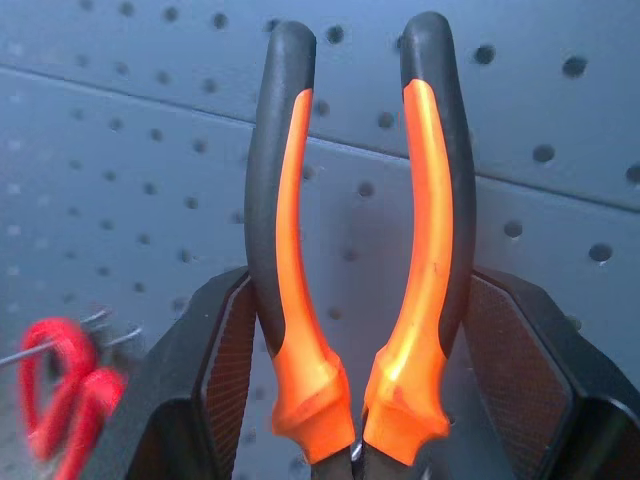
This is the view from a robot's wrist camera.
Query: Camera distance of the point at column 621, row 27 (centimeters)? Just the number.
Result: 10.8
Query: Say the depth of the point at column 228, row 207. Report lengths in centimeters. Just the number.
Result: 16.0
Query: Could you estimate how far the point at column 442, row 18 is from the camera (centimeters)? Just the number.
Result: 8.4
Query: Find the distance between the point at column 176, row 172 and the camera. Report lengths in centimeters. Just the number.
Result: 16.7
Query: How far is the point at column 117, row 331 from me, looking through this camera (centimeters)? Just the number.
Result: 19.4
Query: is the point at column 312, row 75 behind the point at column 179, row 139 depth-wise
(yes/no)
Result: no
